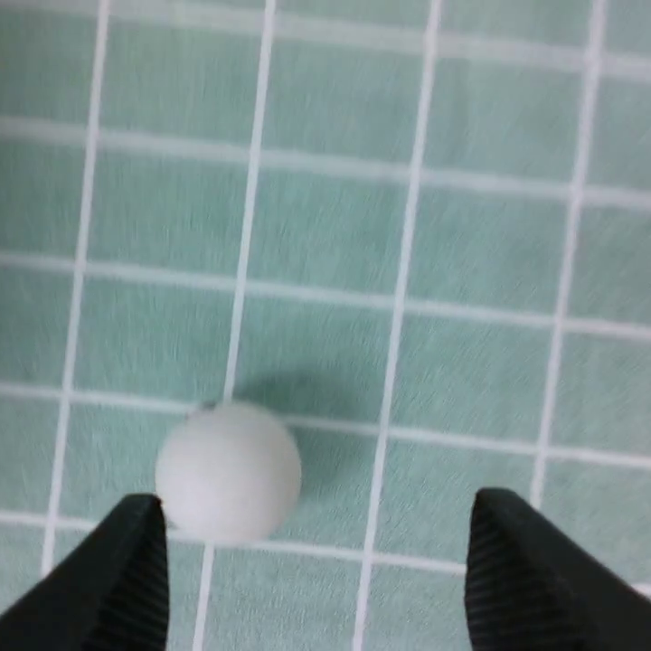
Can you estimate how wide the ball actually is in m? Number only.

0.041

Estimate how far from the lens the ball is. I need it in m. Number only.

0.218

